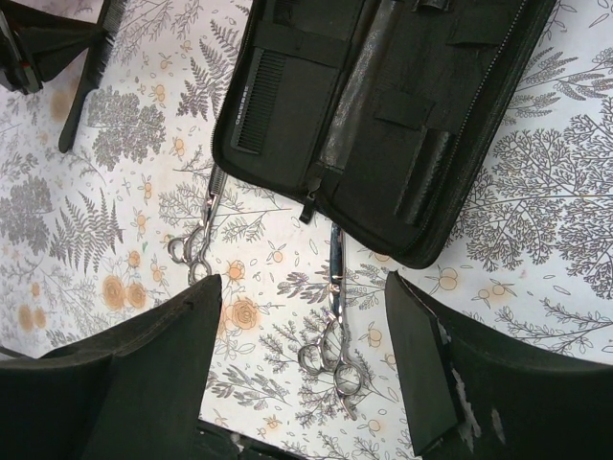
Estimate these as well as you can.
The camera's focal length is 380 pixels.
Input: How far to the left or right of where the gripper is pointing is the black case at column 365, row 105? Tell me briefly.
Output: Close to 40 millimeters right.
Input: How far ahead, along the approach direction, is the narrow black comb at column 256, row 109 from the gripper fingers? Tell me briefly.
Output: Approximately 183 millimeters.
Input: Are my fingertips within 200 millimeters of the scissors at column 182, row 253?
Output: No
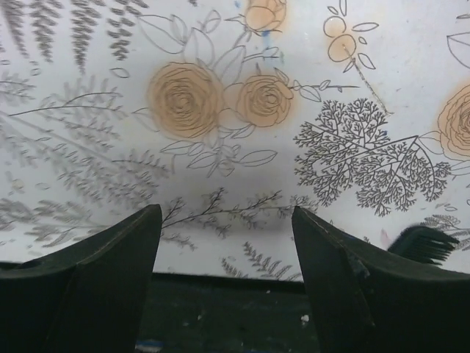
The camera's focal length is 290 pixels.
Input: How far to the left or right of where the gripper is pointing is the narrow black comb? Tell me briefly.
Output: Close to 116 millimeters right.
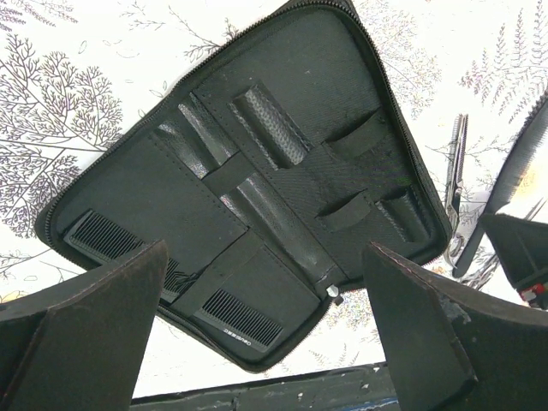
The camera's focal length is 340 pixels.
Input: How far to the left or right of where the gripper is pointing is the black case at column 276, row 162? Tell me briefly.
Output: Close to 7 millimeters right.
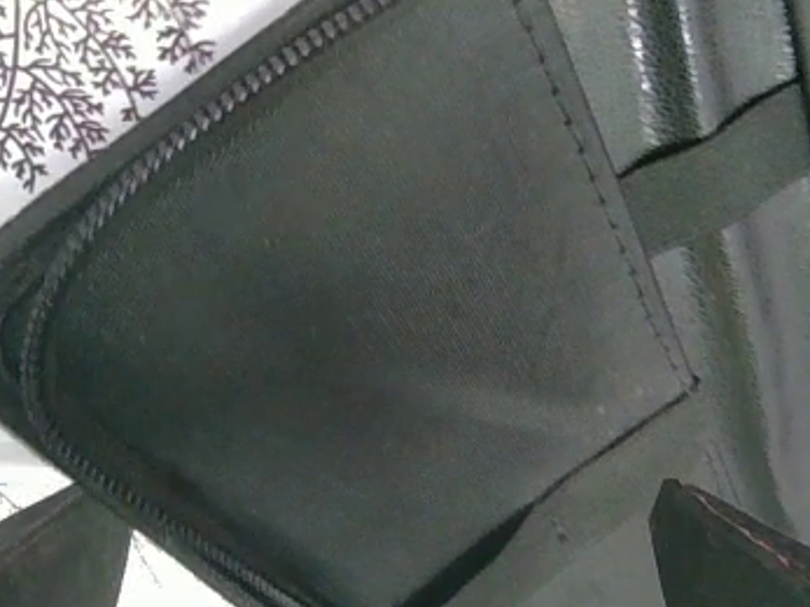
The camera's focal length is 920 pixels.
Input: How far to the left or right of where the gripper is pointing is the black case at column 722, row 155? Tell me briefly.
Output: Close to 50 millimeters right.
